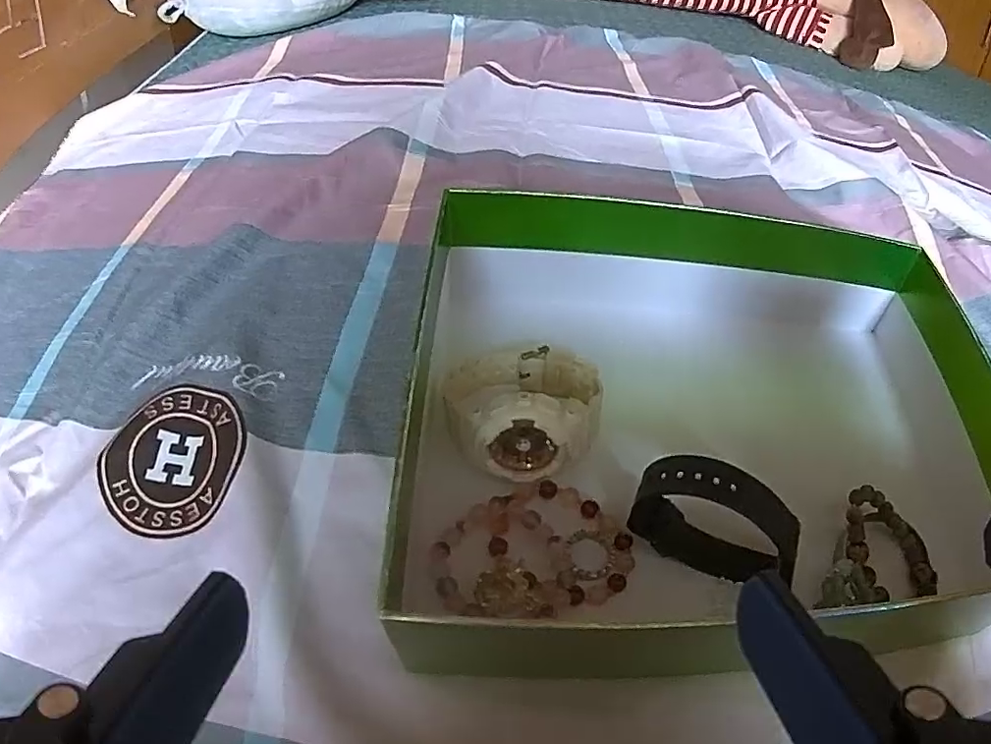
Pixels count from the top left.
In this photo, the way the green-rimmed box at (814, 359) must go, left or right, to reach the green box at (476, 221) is left.
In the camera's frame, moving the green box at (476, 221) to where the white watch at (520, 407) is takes 2cm right, 9cm down and 5cm back.
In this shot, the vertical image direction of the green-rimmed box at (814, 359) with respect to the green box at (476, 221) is down.
